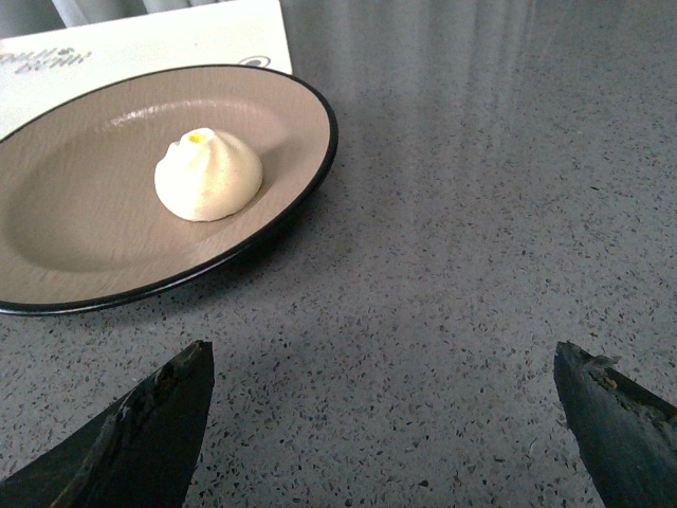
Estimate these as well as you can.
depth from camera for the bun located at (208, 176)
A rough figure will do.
I'd say 213 millimetres.
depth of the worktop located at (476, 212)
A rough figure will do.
The camera is 249 millimetres from the worktop located at (476, 212).
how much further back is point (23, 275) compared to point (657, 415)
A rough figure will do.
Point (23, 275) is farther by 118 millimetres.
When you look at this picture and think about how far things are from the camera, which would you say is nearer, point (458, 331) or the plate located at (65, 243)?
Should be point (458, 331).
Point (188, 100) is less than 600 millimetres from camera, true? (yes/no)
Yes
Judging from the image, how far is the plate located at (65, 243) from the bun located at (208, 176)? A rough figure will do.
Just about 94 millimetres.
